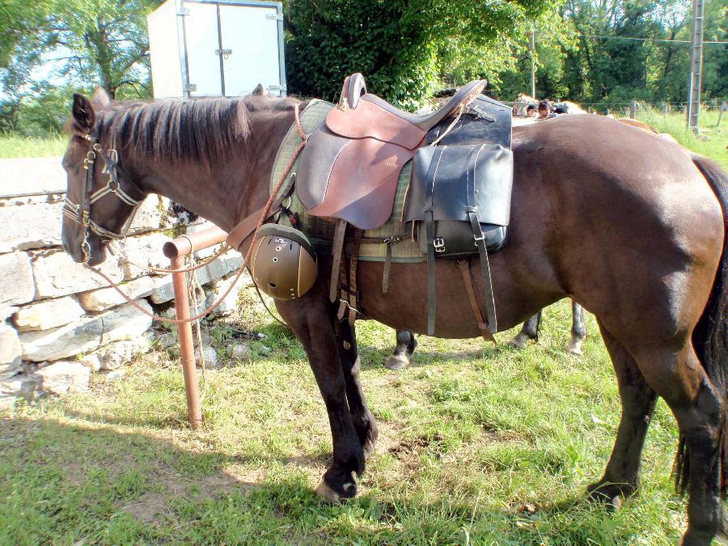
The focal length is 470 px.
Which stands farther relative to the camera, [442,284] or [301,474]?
[301,474]

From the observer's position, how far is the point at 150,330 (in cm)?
404

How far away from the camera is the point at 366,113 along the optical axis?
7.07 feet

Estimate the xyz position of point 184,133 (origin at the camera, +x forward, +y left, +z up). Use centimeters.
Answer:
(236, 89, 70)

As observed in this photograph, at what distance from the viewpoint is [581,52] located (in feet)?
113

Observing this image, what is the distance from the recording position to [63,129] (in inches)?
95.3

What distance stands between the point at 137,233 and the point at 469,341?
2.99 metres

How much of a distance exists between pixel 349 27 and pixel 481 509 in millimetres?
9177

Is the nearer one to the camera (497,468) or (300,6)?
(497,468)

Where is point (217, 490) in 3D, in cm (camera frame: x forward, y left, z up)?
(254, 79, -116)

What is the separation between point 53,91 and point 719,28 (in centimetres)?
4421

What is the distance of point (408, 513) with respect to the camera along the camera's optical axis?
89.5 inches

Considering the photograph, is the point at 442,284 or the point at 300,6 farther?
the point at 300,6

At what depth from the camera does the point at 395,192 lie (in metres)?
1.90

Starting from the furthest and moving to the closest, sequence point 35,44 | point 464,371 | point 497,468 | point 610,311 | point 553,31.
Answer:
1. point 553,31
2. point 35,44
3. point 464,371
4. point 497,468
5. point 610,311

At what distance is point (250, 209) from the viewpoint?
229 centimetres

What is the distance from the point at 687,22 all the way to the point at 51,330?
4606cm

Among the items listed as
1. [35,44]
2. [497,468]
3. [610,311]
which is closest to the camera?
[610,311]

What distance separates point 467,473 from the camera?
8.39ft

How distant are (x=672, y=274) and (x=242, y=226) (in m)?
1.75

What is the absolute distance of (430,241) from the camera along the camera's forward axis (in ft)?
5.93

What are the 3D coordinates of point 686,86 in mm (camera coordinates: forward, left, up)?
(33406, -22675, 13087)

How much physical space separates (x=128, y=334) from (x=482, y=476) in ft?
9.44
